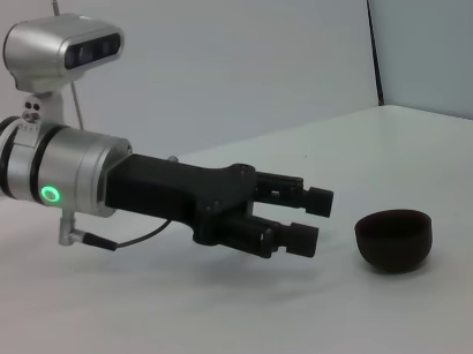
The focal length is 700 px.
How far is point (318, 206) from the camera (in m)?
0.52
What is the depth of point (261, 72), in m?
0.92
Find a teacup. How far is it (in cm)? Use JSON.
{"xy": [395, 236], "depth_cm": 47.8}
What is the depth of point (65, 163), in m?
0.46
